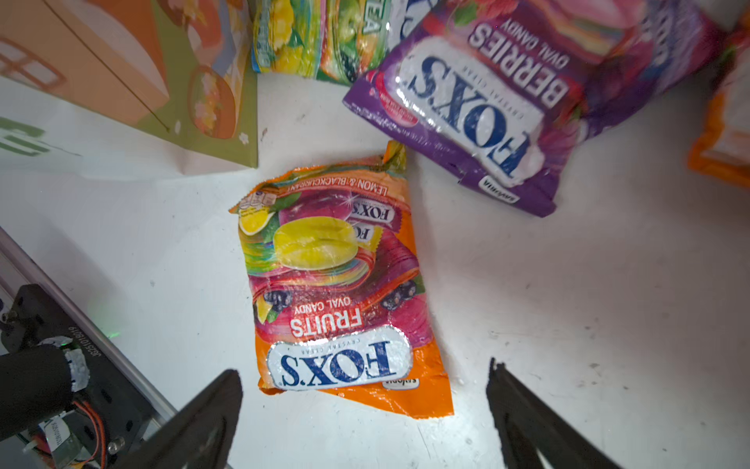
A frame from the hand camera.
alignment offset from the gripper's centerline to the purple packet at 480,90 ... 6.0cm right, 8.9cm up.
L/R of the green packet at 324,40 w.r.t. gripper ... Left.
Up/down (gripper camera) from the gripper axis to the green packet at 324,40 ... Up.
